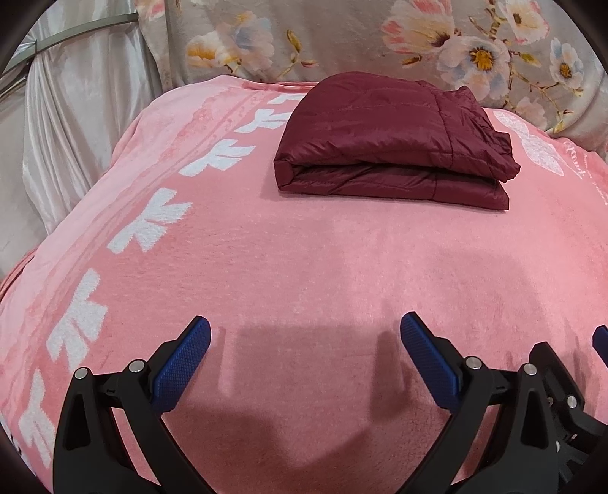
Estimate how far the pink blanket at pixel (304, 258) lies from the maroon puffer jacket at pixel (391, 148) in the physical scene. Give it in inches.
4.5
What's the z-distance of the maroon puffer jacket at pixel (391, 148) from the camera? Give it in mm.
168
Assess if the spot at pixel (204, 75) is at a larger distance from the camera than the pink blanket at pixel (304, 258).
yes
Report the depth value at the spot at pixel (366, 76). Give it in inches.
10.3
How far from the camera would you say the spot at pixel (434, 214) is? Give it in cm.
18.7
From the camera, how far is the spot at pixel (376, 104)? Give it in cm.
19.8
